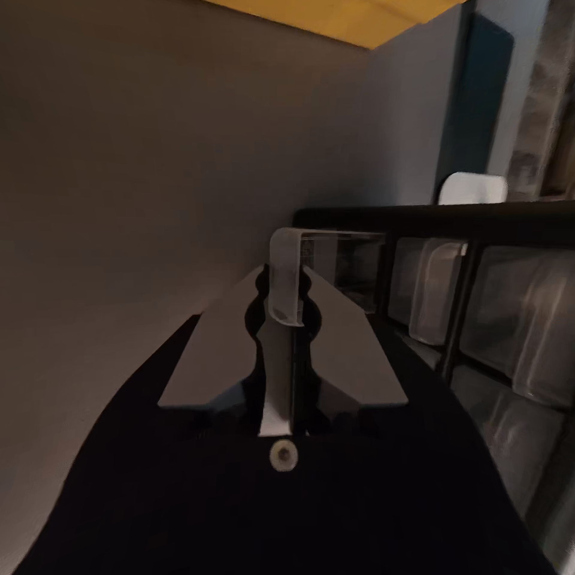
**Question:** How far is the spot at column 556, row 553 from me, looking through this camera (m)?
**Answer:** Approximately 0.089 m.

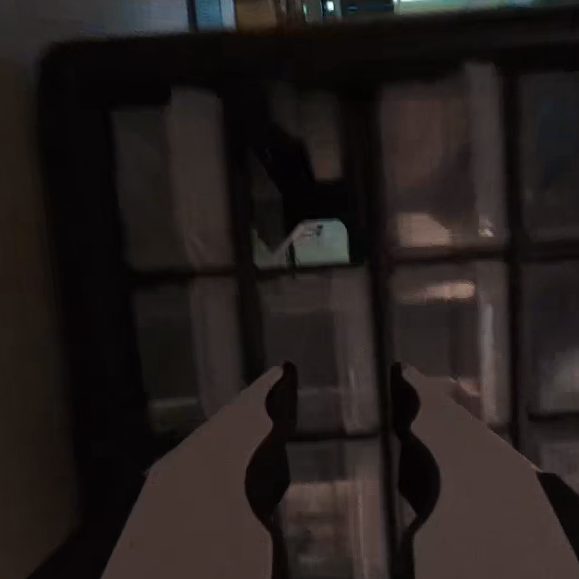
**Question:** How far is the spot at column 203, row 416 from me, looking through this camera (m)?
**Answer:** Approximately 0.186 m.

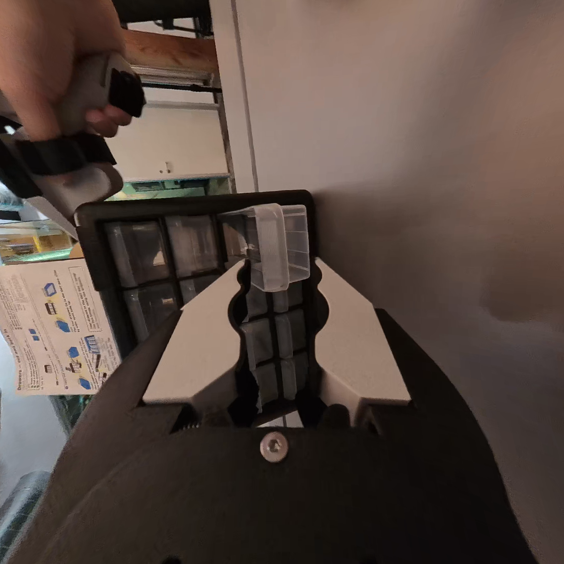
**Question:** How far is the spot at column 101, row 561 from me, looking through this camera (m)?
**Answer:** Approximately 0.037 m.

